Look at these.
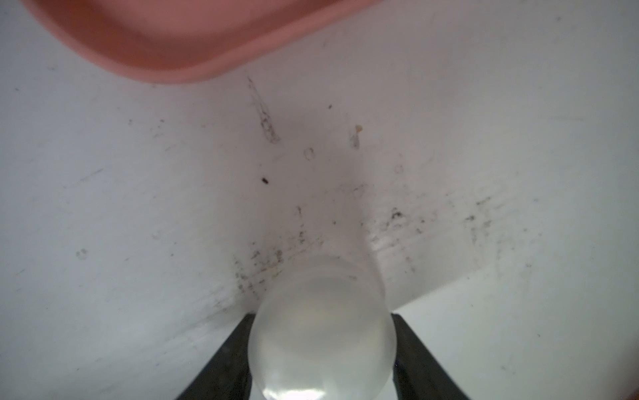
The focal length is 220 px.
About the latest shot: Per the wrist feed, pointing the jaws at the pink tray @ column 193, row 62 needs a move up.
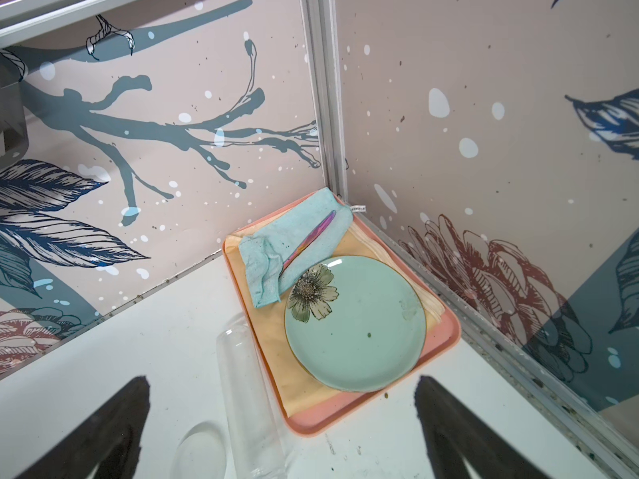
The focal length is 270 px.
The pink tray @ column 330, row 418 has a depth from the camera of 336 millimeters.
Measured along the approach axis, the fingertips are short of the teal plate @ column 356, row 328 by 234 millimeters.
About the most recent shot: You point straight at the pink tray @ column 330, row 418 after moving 62 millimeters right and 252 millimeters down.
